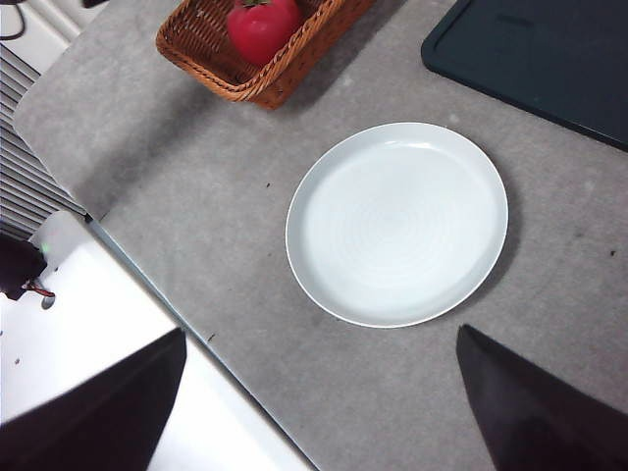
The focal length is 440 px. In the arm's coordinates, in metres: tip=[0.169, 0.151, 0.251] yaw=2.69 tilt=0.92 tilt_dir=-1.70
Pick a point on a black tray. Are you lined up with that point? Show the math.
Black tray: at (550, 58)
Spot straight below the gripper: (447, 420)
Gap right in the picture ≈ 0.126 m
Gap up in the picture ≈ 0.285 m
Picture right, in the arm's axes = (cos(yaw), sin(yaw)) = (cos(2.69), sin(2.69)) = (-0.900, 0.436)
Picture up, in the arm's axes = (-sin(yaw), cos(yaw)) = (-0.436, -0.900)
Move = gap right * picture right + gap up * picture up = 0.126 * (-0.900, 0.436) + 0.285 * (-0.436, -0.900) = (-0.238, -0.202) m
Target = tip + move = (0.169, 0.151) + (-0.238, -0.202) = (-0.069, -0.051) m
Distance to move = sqrt((-0.238)^2 + (-0.202)^2) = 0.312 m
Lined up (within 0.02 m)? 0.312 >= 0.02, so no
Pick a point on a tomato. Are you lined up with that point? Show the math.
Tomato: at (260, 25)
Spot straight below the gripper: (447, 420)
Gap right in the picture ≈ -0.130 m
Gap up in the picture ≈ 0.374 m
Picture right, in the arm's axes = (cos(yaw), sin(yaw)) = (cos(2.69), sin(2.69)) = (-0.900, 0.436)
Picture up, in the arm's axes = (-sin(yaw), cos(yaw)) = (-0.436, -0.900)
Move = gap right * picture right + gap up * picture up = -0.130 * (-0.900, 0.436) + 0.374 * (-0.436, -0.900) = (-0.046, -0.393) m
Target = tip + move = (0.169, 0.151) + (-0.046, -0.393) = (0.123, -0.242) m
Distance to move = sqrt((-0.046)^2 + (-0.393)^2) = 0.396 m
Lined up (within 0.02 m)? 0.396 >= 0.02, so no
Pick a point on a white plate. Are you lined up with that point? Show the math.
White plate: at (397, 223)
Spot straight below the gripper: (447, 420)
Gap right in the picture ≈ -0.020 m
Gap up in the picture ≈ 0.155 m
Picture right, in the arm's axes = (cos(yaw), sin(yaw)) = (cos(2.69), sin(2.69)) = (-0.900, 0.436)
Picture up, in the arm's axes = (-sin(yaw), cos(yaw)) = (-0.436, -0.900)
Move = gap right * picture right + gap up * picture up = -0.020 * (-0.900, 0.436) + 0.155 * (-0.436, -0.900) = (-0.050, -0.148) m
Target = tip + move = (0.169, 0.151) + (-0.050, -0.148) = (0.119, 0.003) m
Distance to move = sqrt((-0.050)^2 + (-0.148)^2) = 0.156 m
Lined up (within 0.02 m)? 0.156 >= 0.02, so no
